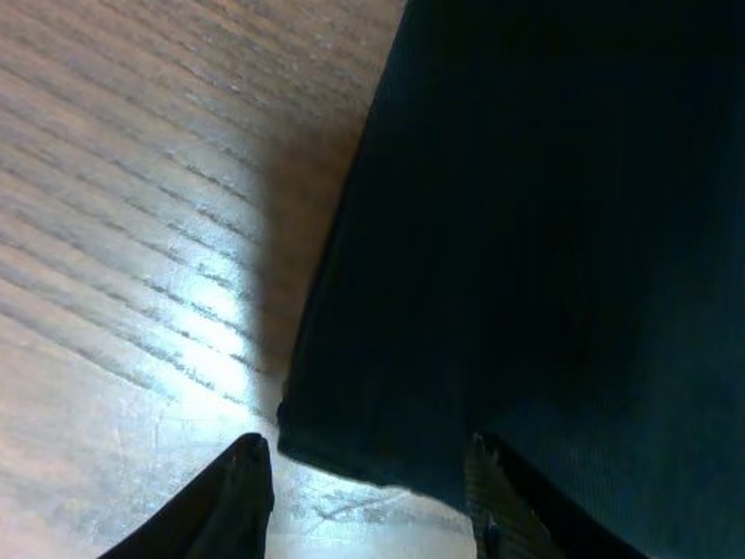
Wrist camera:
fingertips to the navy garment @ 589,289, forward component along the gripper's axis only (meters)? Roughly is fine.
0.02 m more.
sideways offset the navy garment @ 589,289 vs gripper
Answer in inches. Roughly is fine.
I'd say 2 in right.
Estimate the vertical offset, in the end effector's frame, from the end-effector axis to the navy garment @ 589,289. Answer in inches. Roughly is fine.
Move 1 in up.
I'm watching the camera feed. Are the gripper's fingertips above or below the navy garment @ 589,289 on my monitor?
In the picture, the gripper's fingertips are below the navy garment @ 589,289.
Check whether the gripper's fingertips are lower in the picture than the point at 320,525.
No.
